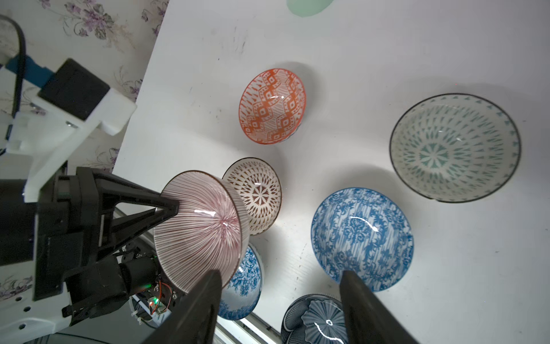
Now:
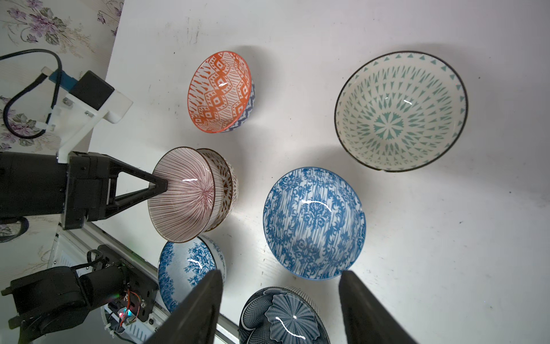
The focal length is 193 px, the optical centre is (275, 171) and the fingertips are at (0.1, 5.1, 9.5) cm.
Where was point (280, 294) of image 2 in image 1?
[317, 300]
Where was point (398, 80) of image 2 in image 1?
[449, 116]
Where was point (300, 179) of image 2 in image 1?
[347, 196]
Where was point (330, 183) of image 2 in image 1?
[376, 203]
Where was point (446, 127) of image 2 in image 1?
[495, 166]
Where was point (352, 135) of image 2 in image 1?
[400, 161]
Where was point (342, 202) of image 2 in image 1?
[385, 222]
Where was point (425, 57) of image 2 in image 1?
[482, 101]
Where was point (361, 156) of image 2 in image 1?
[412, 184]
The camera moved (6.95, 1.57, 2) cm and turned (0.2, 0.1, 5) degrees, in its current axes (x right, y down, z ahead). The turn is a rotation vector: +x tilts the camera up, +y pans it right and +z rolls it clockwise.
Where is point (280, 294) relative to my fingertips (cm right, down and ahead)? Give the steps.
Match in image 1: (317, 300)
Lens distortion: small
Corrected for the turn = (317, 300) rotated by (-0.2, -0.1, -5) degrees = (328, 297)
Shift in x = 328 - 280 = 48 px
Pixels from centre = 328 - 275 = 53 px
Depth = (focal length * move right - pixels from centre * move ahead) / shift = (193 * 6.95 - 53 * 2) / 48 = (1341.35 - 106) / 48 = 1235.35 / 48 = 25.7 cm
Right of the camera ≈ 0.6 cm
Down from the camera ≈ 15.4 cm
From the fingertips = (right, down, depth) - fingertips = (0.6, 15.4, 25.7) - (0.1, 5.1, 9.5) = (0.5, 10.3, 16.2) cm
If I closed now, would that point be between the fingertips? no
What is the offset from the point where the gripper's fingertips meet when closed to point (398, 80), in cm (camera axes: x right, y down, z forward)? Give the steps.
Match in image 1: (449, 116)
Lens distortion: small
Corrected for the turn = (449, 116) rotated by (-0.2, -0.1, -5) degrees = (443, 102)
Shift in x = 443 - 398 = 45 px
Pixels from centre = 443 - 275 = 168 px
Depth = (focal length * move right - pixels from centre * move ahead) / shift = (193 * 6.95 - 168 * 2) / 45 = (1341.35 - 336) / 45 = 1005.35 / 45 = 22.3 cm
Right of the camera ≈ 14.2 cm
Down from the camera ≈ -9.7 cm
From the fingertips = (right, down, depth) - fingertips = (14.2, -9.7, 22.3) - (0.1, 5.1, 9.5) = (14.1, -14.8, 12.8) cm
If I closed now, would that point be between the fingertips? no
